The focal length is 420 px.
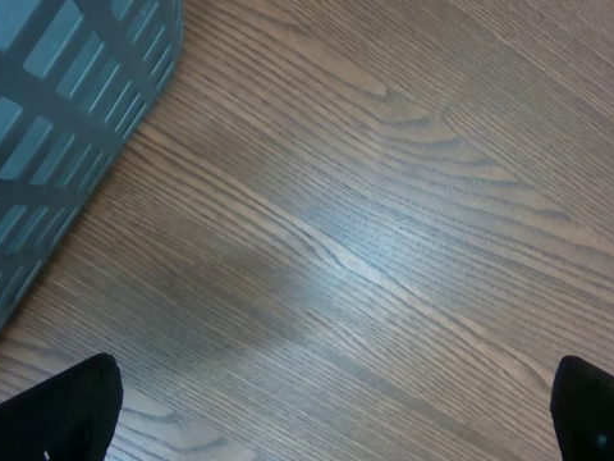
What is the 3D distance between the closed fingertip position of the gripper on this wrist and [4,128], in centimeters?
12.7

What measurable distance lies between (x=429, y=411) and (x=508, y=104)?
252 millimetres

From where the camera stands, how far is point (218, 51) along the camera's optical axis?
302 mm

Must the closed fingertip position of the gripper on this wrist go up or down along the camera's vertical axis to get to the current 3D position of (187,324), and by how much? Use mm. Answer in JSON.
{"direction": "down", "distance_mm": 32}

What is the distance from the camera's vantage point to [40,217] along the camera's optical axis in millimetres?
203

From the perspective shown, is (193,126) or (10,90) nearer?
(10,90)

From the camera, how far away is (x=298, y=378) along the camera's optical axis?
0.305 m

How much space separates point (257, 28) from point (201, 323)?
0.709 feet

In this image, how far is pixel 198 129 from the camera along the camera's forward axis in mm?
300

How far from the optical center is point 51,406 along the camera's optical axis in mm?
76

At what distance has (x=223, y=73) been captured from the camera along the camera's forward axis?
0.302m

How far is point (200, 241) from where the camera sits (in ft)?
0.982

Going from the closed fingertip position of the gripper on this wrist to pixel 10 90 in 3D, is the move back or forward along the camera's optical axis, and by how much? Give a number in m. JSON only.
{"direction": "forward", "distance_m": 0.034}

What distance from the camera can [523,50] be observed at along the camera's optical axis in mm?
328

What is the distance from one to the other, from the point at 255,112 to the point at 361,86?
0.270 ft

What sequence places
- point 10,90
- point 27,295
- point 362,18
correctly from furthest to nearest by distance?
point 362,18, point 27,295, point 10,90

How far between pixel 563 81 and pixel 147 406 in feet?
1.342

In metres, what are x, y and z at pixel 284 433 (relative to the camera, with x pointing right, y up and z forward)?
(-0.016, -0.148, 0.304)

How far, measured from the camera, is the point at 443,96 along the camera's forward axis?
1.049 feet

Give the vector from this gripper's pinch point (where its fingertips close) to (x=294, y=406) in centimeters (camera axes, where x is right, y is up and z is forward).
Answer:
(-1.4, -9.5, 21.0)

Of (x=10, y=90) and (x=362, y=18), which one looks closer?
(x=10, y=90)

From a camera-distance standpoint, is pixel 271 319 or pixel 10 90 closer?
pixel 10 90

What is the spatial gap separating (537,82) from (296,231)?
0.765 feet

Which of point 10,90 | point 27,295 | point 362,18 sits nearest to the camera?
point 10,90

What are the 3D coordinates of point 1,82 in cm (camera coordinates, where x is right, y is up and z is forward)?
(-8.7, 4.2, 12.4)

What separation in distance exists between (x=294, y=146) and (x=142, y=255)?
5.19 inches

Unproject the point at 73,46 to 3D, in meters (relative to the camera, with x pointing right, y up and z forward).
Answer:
(-0.079, 0.062, 0.145)
